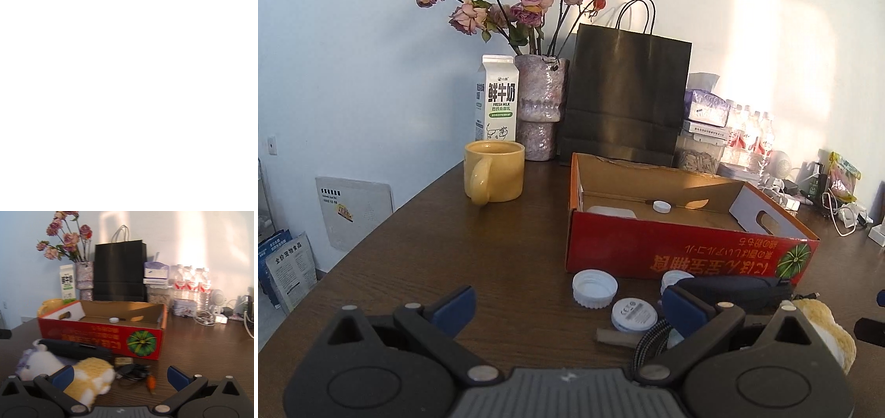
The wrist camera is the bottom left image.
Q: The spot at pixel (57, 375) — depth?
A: It's about 8.8 cm away.
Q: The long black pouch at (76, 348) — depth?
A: It's about 22.8 cm away.
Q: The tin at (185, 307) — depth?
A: It's about 58.0 cm away.
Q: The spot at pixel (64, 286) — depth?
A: It's about 69.2 cm away.
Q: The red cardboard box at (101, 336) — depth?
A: It's about 29.8 cm away.
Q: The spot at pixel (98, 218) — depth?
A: It's about 71.0 cm away.
